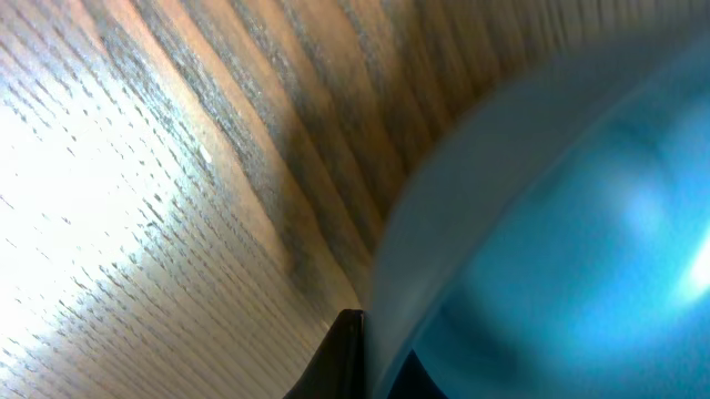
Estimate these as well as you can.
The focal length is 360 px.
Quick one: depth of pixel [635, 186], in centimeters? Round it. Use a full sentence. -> Pixel [635, 186] lies at roughly 12 cm from the camera.
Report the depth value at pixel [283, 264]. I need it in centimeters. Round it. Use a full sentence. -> Seen from the camera, pixel [283, 264] lies at a depth of 12 cm.
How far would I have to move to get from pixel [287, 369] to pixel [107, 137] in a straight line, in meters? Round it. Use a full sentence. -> The real-world distance between pixel [287, 369] and pixel [107, 137] is approximately 0.10 m.
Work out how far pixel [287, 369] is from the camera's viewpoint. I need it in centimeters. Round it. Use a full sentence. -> Looking through the camera, pixel [287, 369] is about 13 cm away.
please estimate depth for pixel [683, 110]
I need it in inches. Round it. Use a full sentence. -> Pixel [683, 110] is at a depth of 4 in.
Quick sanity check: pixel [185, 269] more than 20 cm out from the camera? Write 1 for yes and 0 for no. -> 0
